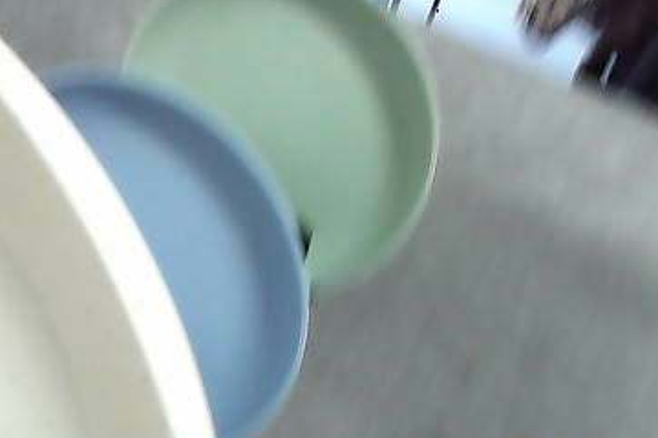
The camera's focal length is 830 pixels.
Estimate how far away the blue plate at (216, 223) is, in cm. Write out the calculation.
Actual size ≈ 15.3 cm
Edge pixels: (136, 79), (286, 389)
Apparent size = √((286 - 136)² + (389 - 79)²) = 344 px
Distance from the camera = focal length × actual size / apparent size = 830 × 15.3 / 344 = 36.9 cm
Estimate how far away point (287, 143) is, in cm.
49.6
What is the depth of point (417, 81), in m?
0.438
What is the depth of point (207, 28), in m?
0.489
